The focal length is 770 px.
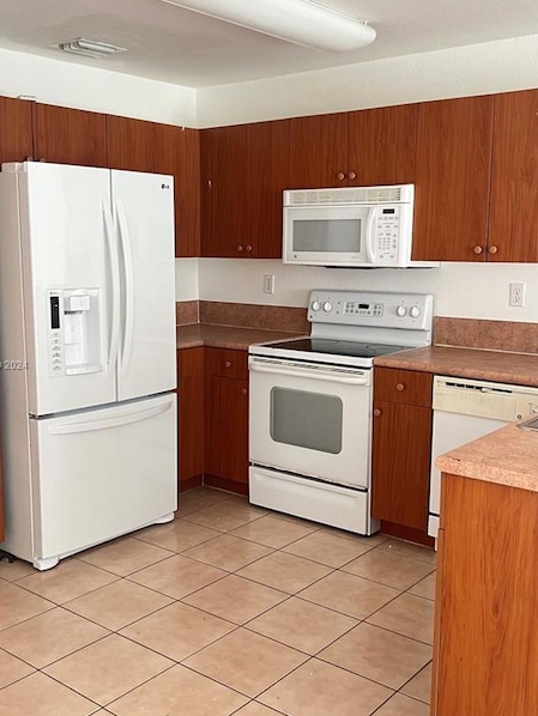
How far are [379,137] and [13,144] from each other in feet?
5.77

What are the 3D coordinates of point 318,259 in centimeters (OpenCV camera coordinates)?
(26, -52, 406)

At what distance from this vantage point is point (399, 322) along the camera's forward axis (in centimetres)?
413

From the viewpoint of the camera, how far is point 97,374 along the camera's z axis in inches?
139

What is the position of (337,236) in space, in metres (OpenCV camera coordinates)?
(0.35, -0.62, 3.98)

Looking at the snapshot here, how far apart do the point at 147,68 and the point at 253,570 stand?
285cm

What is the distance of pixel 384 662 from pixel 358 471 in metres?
1.19

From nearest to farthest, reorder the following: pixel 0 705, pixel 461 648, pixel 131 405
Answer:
pixel 461 648 < pixel 0 705 < pixel 131 405

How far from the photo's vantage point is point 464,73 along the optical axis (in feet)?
12.8

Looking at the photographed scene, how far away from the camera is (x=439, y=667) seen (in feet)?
6.79

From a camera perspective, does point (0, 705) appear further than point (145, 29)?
No

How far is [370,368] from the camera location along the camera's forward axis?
367 centimetres

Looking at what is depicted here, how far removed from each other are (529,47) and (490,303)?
47.9 inches

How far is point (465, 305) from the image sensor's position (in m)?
3.98

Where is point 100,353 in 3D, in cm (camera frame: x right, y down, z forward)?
(-78, -2, 355)

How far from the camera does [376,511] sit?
377 cm

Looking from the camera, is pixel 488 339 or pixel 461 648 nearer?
pixel 461 648

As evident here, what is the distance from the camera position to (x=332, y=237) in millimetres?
4001

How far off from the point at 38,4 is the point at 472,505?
2632mm

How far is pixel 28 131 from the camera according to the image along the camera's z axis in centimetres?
369

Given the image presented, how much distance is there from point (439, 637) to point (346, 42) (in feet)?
8.27

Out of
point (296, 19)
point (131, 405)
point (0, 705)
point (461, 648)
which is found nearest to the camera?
point (461, 648)

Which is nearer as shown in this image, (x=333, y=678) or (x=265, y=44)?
(x=333, y=678)
